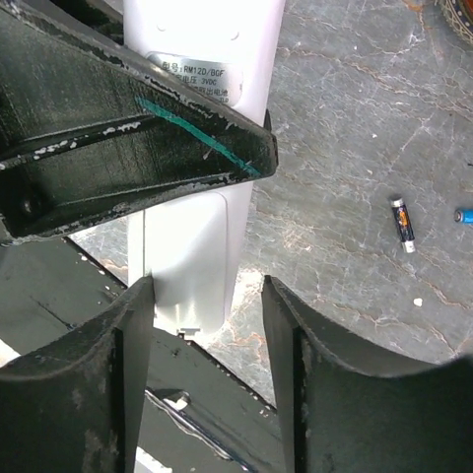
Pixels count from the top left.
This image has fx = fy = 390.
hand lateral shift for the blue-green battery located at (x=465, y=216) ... right: 0.188 meters
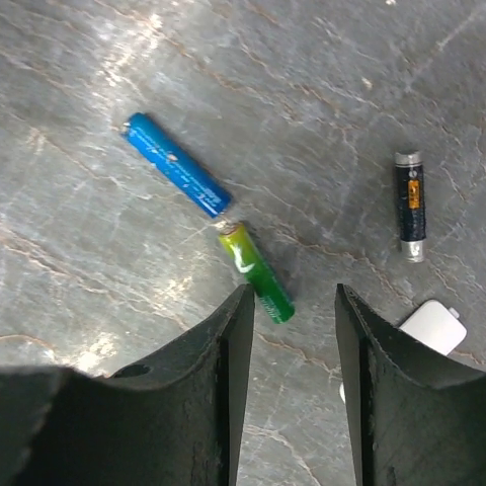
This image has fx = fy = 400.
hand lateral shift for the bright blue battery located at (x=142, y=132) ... left: 0.048 meters
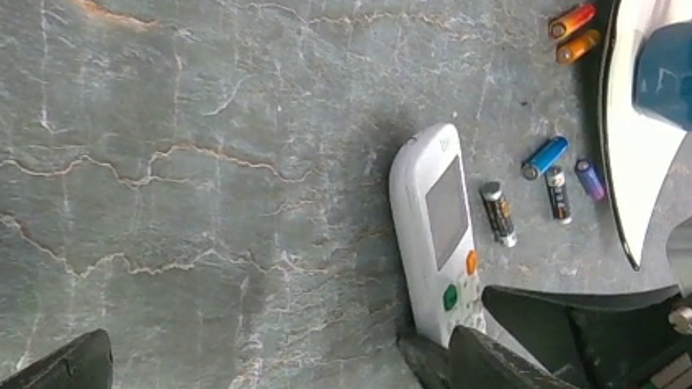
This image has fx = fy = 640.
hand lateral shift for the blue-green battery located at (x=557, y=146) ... right: 0.159 meters
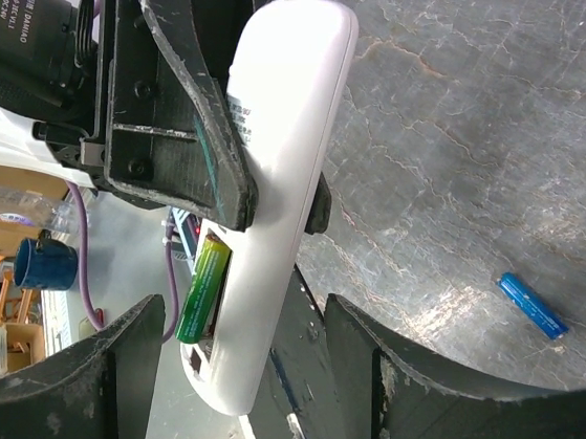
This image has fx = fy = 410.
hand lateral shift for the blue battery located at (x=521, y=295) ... right: 0.158 meters
